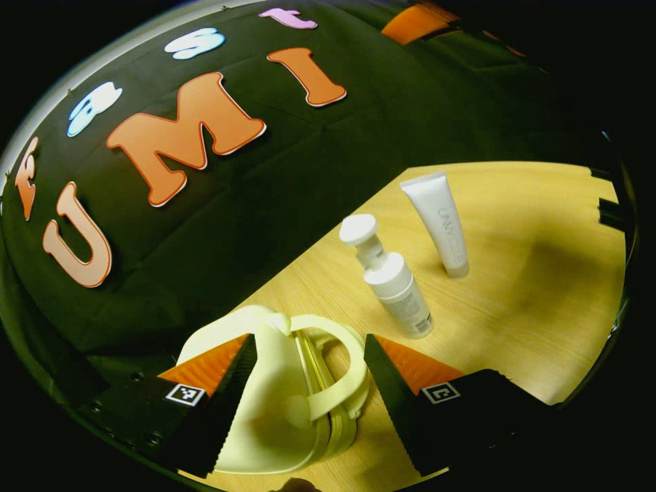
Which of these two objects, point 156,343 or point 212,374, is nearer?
point 212,374

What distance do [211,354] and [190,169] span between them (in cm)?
59.9

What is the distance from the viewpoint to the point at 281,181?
2.073ft

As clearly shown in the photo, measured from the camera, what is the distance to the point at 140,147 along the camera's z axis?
388 mm

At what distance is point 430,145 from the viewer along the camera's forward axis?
2.346ft

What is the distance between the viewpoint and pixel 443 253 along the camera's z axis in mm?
292

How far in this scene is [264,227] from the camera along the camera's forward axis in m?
0.656

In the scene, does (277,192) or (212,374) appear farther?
(277,192)

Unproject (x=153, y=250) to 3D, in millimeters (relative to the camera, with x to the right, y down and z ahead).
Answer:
(-521, 11, 505)

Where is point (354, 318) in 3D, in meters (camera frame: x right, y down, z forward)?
(0.051, 0.150, 0.378)

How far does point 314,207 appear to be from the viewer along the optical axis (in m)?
0.712

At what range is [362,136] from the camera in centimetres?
70.1

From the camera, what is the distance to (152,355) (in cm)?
56.5

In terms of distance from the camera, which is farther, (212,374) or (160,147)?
(160,147)

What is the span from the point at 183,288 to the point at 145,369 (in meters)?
0.540

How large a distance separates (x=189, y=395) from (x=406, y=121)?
97.0 cm

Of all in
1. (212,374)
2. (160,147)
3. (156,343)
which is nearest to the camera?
(212,374)

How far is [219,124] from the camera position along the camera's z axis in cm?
48.1

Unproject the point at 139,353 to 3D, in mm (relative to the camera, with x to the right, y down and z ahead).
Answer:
(-757, 501, 533)

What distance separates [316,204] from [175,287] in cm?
56.1

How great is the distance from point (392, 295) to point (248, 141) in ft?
1.958

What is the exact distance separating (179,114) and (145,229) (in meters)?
0.403

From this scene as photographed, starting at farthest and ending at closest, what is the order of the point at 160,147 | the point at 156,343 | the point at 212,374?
the point at 156,343
the point at 160,147
the point at 212,374
